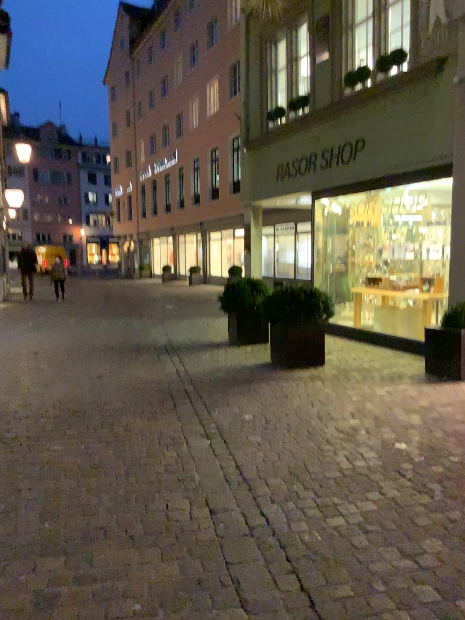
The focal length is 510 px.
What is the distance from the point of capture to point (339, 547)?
7.52 feet

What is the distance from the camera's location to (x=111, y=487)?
2.85 meters

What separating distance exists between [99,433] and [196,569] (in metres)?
1.78

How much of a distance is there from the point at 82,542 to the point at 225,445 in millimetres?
1386

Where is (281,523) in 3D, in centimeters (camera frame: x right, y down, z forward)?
(24, 107, 250)

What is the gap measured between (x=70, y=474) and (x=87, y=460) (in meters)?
0.22

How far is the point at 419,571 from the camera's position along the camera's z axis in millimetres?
2105

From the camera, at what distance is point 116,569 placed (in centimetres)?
211

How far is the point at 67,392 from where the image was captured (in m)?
4.79

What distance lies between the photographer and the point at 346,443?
11.6ft

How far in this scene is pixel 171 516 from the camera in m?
2.55

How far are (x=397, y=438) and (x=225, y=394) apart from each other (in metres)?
1.71

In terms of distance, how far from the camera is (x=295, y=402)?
4.53m

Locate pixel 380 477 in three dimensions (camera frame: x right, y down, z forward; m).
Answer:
(0.87, 1.01, 2.99)

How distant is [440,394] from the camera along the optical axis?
4.66 m

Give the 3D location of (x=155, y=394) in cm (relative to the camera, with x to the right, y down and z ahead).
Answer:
(-71, 85, 477)

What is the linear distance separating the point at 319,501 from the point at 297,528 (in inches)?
11.7
